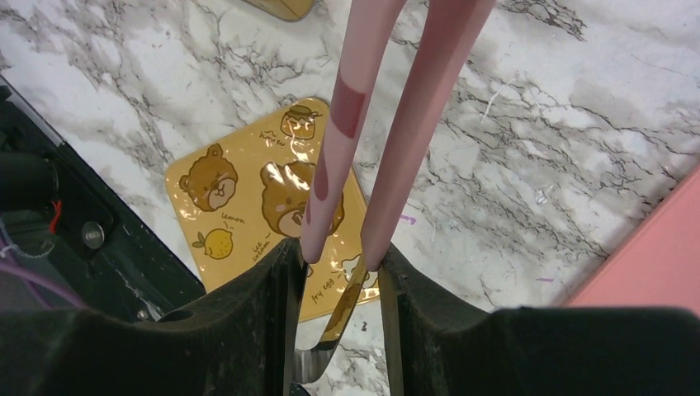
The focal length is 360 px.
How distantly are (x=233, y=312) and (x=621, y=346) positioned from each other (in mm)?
64

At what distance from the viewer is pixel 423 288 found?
0.091 meters

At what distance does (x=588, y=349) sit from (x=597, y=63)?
0.965 ft

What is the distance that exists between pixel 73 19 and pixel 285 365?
0.439 metres

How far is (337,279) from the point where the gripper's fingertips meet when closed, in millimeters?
173

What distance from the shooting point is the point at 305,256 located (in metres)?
0.134

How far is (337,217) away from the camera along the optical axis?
0.308 m

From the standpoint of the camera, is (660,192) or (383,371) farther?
(383,371)

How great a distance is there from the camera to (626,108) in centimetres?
25.4

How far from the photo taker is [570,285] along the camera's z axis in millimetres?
276

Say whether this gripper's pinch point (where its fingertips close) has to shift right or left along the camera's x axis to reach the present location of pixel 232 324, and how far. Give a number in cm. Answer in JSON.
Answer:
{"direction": "left", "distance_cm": 1.7}

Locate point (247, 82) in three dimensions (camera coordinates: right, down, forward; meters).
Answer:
(-0.095, -0.107, 0.325)

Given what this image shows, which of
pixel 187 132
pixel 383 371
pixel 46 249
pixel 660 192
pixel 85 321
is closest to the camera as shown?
pixel 85 321

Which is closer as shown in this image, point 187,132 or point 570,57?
point 570,57

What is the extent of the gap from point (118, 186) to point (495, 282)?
383mm

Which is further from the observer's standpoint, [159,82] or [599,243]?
[159,82]

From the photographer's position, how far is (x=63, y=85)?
1.243ft

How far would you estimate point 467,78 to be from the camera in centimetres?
27.8

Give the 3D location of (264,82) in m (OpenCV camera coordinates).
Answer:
(-0.078, -0.106, 0.320)

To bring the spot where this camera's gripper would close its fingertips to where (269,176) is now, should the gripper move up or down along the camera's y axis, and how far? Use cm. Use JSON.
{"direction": "up", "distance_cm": 4.1}

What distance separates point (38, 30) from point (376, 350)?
0.480 m

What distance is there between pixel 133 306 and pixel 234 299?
1.241 feet

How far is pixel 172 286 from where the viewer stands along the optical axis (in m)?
0.374

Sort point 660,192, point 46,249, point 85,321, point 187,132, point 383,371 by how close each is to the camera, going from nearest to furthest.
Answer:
point 85,321, point 660,192, point 383,371, point 187,132, point 46,249

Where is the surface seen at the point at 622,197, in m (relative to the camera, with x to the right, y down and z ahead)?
(0.199, -0.002, 0.260)

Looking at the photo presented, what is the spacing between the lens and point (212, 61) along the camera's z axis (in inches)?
13.05

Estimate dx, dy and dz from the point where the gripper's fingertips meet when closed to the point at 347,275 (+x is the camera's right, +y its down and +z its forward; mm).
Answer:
(2, 46, 163)
